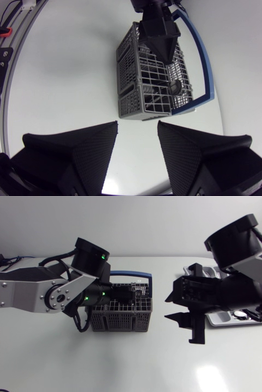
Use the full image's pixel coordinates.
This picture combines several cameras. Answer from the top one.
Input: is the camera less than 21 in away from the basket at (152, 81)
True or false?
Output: true
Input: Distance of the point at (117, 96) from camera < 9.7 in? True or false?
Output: false
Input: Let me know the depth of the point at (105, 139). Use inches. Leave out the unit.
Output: 3.3
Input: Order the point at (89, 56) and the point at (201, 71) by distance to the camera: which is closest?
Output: point at (89, 56)
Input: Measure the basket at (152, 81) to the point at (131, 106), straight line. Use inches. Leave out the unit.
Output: 2.6
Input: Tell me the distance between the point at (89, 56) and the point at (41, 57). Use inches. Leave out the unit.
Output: 5.4
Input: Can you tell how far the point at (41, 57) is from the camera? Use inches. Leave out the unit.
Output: 9.8
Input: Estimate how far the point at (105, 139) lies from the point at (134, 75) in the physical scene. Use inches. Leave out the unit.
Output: 6.8
